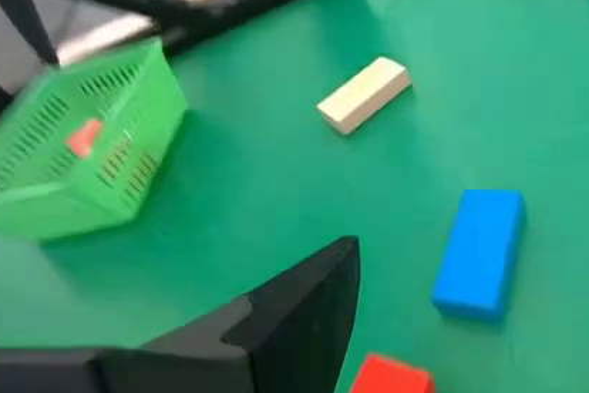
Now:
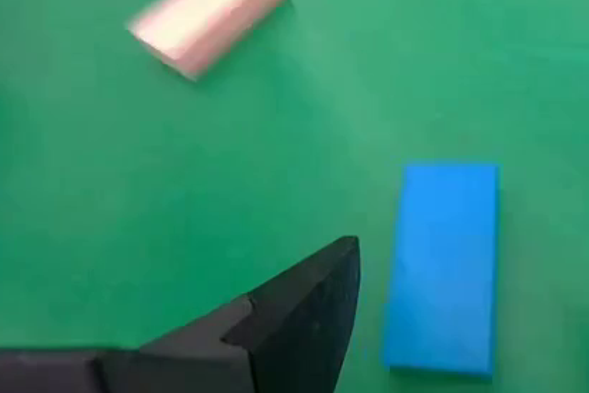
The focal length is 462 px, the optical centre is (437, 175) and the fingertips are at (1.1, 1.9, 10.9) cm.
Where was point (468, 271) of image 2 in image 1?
[490, 255]
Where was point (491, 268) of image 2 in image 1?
[504, 254]
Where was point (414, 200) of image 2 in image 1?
[463, 212]
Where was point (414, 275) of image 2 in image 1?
[454, 256]
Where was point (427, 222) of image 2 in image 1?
[468, 226]
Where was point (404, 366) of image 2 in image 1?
[442, 301]
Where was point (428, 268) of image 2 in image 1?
[465, 253]
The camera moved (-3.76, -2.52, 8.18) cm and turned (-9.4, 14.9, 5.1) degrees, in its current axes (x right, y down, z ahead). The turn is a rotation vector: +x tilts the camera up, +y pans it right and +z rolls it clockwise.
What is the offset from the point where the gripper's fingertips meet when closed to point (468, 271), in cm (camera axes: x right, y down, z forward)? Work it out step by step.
Match in image 1: (490, 255)
Lens distortion: small
Corrected for the turn = (490, 255) rotated by (9.4, -14.9, -5.1) degrees = (373, 179)
Shift in x = 373 - 468 = -95 px
Pixels from centre = 373 - 437 = -64 px
Depth = (focal length * move right - pixels from centre * move ahead) / shift = (462 * (-3.76) - (-64) * 8.18) / (-95) = (-1737.12 - (-523.52)) / (-95) = -1213.6 / (-95) = 12.8 cm
Right of the camera = (x - centre x) * depth / focal length = (468 - 437) * 12.8 / 462 = 0.9 cm
Down from the camera = (y - centre y) * depth / focal length = (271 - 175) * 12.8 / 462 = 2.7 cm
Offset = (right, down, depth) - fingertips = (0.9, 2.7, 12.8) - (1.1, 1.9, 10.9) = (-0.2, 0.8, 1.9) cm
Between the fingers? maybe
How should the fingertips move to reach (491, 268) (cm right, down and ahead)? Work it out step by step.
Match in image 1: (504, 254)
Lens distortion: small
Corrected for the turn = (504, 254) rotated by (9.4, -14.9, -5.1) degrees = (386, 176)
Shift in x = 386 - 491 = -105 px
Pixels from centre = 386 - 437 = -51 px
Depth = (focal length * move right - pixels from centre * move ahead) / shift = (462 * (-3.76) - (-51) * 8.18) / (-105) = (-1737.12 - (-417.18)) / (-105) = -1319.94 / (-105) = 12.6 cm
Right of the camera = (x - centre x) * depth / focal length = (491 - 437) * 12.6 / 462 = 1.5 cm
Down from the camera = (y - centre y) * depth / focal length = (268 - 175) * 12.6 / 462 = 2.5 cm
Offset = (right, down, depth) - fingertips = (1.5, 2.5, 12.6) - (1.1, 1.9, 10.9) = (0.4, 0.6, 1.7) cm
Between the fingers? maybe
